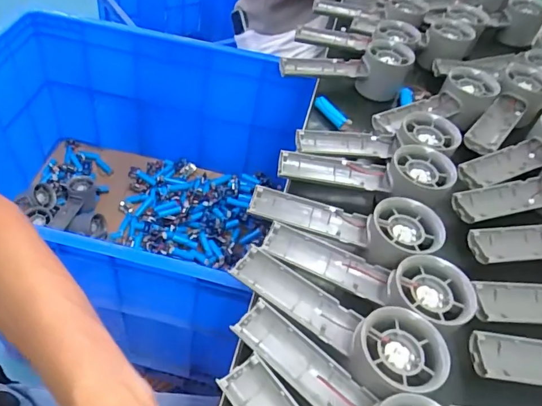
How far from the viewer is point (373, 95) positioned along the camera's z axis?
1.906 ft

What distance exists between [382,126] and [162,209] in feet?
1.699

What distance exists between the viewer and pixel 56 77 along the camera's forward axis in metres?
0.841

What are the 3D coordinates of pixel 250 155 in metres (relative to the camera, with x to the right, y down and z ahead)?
(-0.045, -0.100, 0.936)

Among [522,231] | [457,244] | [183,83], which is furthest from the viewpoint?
[183,83]

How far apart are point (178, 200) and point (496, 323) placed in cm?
65.7

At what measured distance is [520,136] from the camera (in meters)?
0.528

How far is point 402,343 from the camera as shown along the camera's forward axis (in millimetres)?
320

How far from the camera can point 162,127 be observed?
92.5 cm

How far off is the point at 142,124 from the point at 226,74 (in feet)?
0.802

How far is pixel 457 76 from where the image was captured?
0.551 metres

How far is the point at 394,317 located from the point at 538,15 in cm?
58.5

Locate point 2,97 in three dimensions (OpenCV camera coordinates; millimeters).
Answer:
(-557, -220, 861)

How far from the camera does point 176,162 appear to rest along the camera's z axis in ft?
3.192

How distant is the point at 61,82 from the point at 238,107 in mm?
365

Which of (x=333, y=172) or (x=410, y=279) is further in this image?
(x=333, y=172)

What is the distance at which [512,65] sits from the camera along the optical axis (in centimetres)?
60.2

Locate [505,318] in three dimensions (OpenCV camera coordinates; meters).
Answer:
(0.178, 0.088, 0.366)

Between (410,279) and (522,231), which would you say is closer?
(410,279)

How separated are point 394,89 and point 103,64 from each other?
552 millimetres

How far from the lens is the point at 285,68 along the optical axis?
549 millimetres

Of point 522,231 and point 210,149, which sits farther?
point 210,149

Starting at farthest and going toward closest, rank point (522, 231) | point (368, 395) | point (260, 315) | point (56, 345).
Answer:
point (522, 231), point (260, 315), point (368, 395), point (56, 345)
